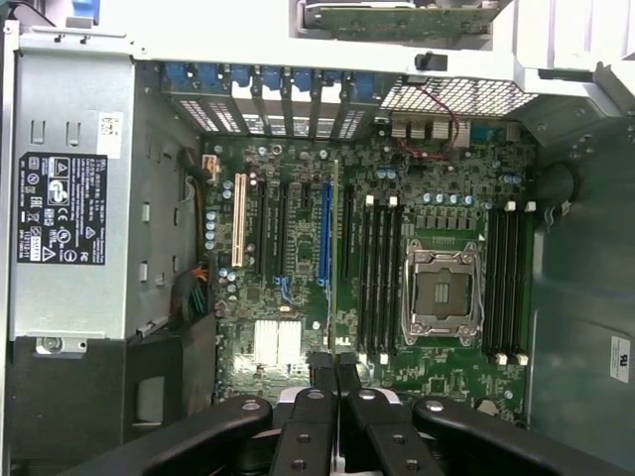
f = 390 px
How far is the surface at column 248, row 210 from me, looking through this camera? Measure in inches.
14.7 in
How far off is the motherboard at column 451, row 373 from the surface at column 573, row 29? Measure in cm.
38.0 cm
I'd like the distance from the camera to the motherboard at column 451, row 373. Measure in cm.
38.4 cm
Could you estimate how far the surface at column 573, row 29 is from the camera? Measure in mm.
407 mm
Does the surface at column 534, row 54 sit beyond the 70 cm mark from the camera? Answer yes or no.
No
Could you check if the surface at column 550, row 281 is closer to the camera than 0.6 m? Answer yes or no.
Yes
